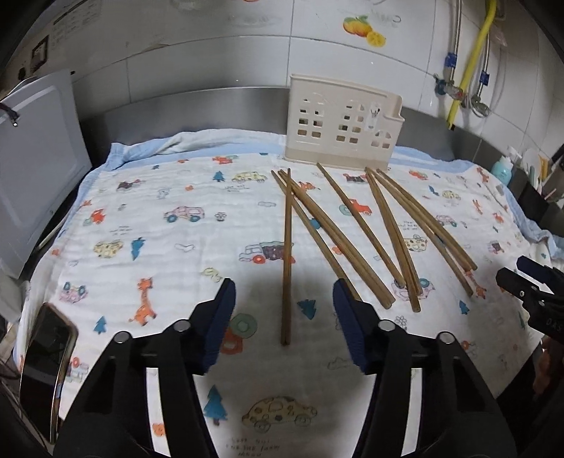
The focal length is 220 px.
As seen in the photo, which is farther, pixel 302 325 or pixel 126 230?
pixel 126 230

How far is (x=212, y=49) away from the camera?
284 millimetres

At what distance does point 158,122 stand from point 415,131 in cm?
57.8

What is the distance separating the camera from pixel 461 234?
0.257 m

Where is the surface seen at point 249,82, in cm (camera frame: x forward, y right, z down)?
(34.8, -6.8, -28.1)

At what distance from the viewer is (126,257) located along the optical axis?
0.625 ft

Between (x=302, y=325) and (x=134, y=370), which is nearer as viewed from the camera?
(x=134, y=370)

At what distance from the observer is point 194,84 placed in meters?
0.329

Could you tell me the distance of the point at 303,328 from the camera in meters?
0.161

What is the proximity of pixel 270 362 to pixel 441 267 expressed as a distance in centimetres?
21.9

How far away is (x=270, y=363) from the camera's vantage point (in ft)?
0.454

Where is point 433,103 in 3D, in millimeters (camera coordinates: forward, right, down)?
(391, 385, -323)

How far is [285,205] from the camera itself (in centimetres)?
26.9

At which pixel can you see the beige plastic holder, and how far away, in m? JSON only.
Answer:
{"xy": [342, 122], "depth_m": 0.296}

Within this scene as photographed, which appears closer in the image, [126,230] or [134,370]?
[134,370]

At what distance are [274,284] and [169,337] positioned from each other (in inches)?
5.10

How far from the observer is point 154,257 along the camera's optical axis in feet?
0.642

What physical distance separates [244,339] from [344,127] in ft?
1.021
